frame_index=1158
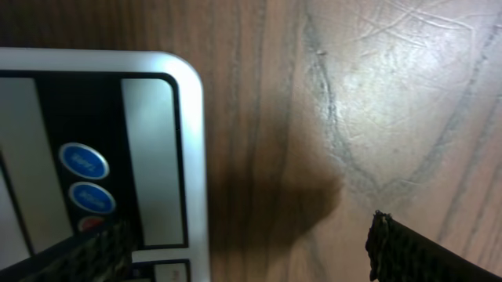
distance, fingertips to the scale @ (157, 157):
4.3 centimeters
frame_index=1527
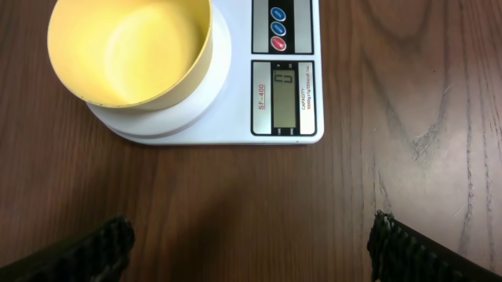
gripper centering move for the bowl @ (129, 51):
left by 10.5 centimeters, then up by 4.6 centimeters
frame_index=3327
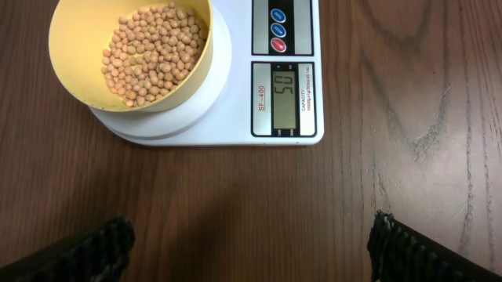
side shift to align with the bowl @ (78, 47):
left by 13.3 centimeters
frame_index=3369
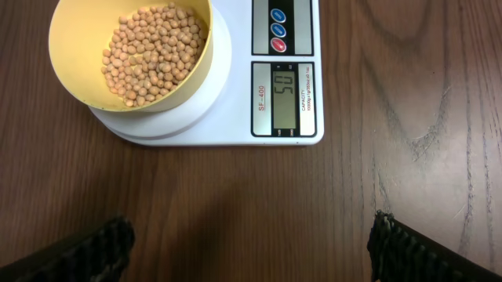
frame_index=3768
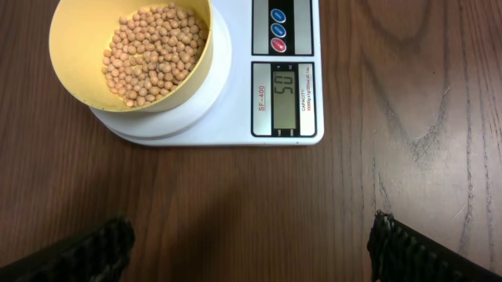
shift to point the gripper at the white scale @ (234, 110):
left by 1.5 centimeters, then up by 0.1 centimeters
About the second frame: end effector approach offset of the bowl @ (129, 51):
15.7 centimeters
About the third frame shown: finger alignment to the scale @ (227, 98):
left by 2.1 centimeters, then up by 0.9 centimeters
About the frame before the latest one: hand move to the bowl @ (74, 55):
left by 13.4 centimeters, then up by 4.7 centimeters, then forward by 12.8 centimeters
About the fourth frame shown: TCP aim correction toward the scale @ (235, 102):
left by 1.4 centimeters, then up by 0.7 centimeters
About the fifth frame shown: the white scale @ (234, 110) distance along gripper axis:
13.5 centimeters
